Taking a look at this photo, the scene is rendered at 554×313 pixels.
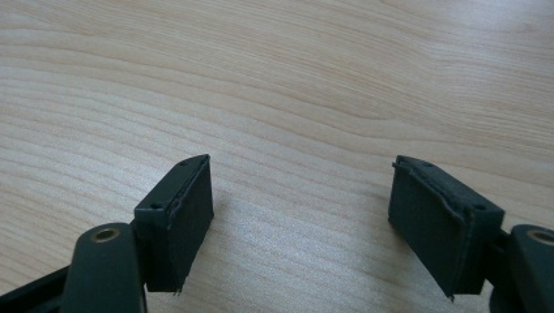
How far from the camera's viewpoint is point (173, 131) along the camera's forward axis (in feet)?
0.41

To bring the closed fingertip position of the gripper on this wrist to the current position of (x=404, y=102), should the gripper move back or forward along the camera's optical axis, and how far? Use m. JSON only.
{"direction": "forward", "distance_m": 0.019}

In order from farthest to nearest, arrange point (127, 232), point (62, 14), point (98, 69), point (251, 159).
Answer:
point (62, 14) → point (98, 69) → point (251, 159) → point (127, 232)

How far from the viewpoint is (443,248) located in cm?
6.9

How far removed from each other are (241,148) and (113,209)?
5.5cm

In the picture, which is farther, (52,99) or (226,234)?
(52,99)

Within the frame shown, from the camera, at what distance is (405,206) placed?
0.08m

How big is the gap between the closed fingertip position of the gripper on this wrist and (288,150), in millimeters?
12

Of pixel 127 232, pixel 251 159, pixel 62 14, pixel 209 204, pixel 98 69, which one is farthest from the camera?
pixel 62 14

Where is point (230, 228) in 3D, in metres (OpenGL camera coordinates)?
(-0.017, -0.027, -0.104)

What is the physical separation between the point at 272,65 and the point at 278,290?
103 millimetres

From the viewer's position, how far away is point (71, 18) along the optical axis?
16.4 centimetres

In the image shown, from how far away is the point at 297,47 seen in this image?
0.490 feet

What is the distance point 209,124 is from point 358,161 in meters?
0.07

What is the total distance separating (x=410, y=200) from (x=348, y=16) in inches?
4.86

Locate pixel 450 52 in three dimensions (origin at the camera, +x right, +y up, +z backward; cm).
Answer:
(9.1, 5.4, -14.7)

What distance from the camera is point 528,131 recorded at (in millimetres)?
124

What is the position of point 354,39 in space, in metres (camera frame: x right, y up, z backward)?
(0.042, 0.063, -0.152)

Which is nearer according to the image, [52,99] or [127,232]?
[127,232]

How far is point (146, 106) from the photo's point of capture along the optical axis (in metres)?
0.13

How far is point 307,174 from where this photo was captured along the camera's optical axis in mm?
115

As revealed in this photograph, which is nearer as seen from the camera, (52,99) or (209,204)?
(209,204)

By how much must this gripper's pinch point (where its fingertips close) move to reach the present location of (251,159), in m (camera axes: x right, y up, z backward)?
(-0.019, 0.005, -0.006)

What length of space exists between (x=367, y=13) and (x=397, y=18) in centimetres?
1.7

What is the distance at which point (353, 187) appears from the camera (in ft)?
0.37

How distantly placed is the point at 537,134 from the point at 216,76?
148 mm

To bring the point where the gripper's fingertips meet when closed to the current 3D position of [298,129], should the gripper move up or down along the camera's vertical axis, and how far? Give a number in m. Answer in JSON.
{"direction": "up", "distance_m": 0.018}
